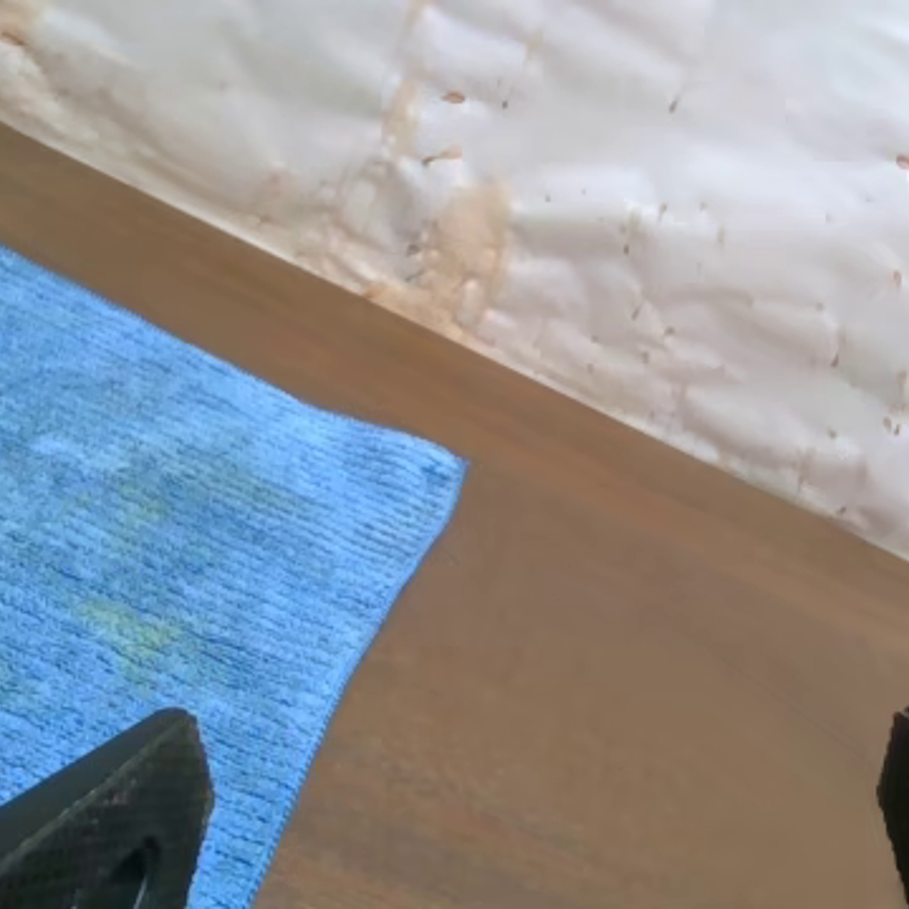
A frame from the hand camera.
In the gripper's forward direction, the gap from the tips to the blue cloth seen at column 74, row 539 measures 18.5 cm.
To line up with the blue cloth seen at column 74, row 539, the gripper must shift left.
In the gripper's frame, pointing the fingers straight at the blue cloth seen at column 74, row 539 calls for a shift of 18.7 cm to the left and 9.4 cm down.
